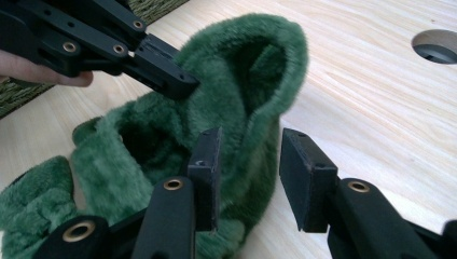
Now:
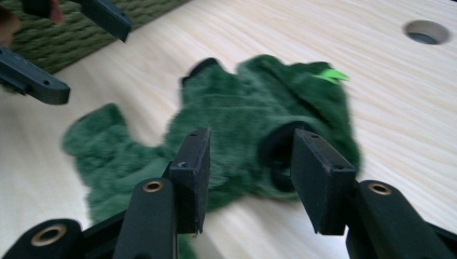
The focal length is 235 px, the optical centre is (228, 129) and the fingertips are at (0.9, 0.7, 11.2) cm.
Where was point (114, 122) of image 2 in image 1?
[53, 184]
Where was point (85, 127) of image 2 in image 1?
[16, 194]
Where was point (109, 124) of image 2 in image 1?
[46, 187]
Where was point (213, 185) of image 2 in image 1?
out of view
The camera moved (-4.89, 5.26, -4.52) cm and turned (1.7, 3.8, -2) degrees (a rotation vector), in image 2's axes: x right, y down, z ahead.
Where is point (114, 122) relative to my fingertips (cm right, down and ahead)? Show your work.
In image 1: (53, 184)
Lens distortion: small
Without the rotation = (53, 184) rotated by (-1.7, -3.8, 2) degrees = (24, 188)
Parallax in x = 24 − 114 = -90 px
Pixels from centre = 24 − 228 = -204 px
Depth = (focal length × move right − pixels from centre × move ahead) ÷ parallax = (235 × (-4.89) − (-204) × (-4.52)) ÷ (-90) = (-1149.15 − 922.08) ÷ (-90) = -2071.23 ÷ (-90) = 23.0 cm
Right of the camera = (x − centre x) × depth ÷ focal length = (114 − 228) × 23.0 ÷ 235 = -11.2 cm
Down from the camera = (y − centre y) × depth ÷ focal length = (122 − 129) × 23.0 ÷ 235 = -0.7 cm
From the fingertips = (right, down, depth) − fingertips = (-11.2, -0.7, 23.0) − (0.9, 0.7, 11.2) = (-12.1, -1.4, 11.8) cm
Between the fingers? no
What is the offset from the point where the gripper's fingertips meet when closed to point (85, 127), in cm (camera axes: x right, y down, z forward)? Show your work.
In image 1: (16, 194)
Lens distortion: small
Without the rotation = (16, 194) rotated by (-1.7, -3.8, 2) degrees = (-19, 198)
Parallax in x = -19 − 85 = -104 px
Pixels from centre = -19 − 228 = -247 px
Depth = (focal length × move right − pixels from centre × move ahead) ÷ parallax = (235 × (-4.89) − (-247) × (-4.52)) ÷ (-104) = (-1149.15 − 1116.44) ÷ (-104) = -2265.59 ÷ (-104) = 21.8 cm
Right of the camera ≈ -13.4 cm
Down from the camera ≈ -0.1 cm
From the fingertips = (right, down, depth) − fingertips = (-13.4, -0.1, 21.8) − (0.9, 0.7, 11.2) = (-14.3, -0.8, 10.6) cm
Between the fingers? no
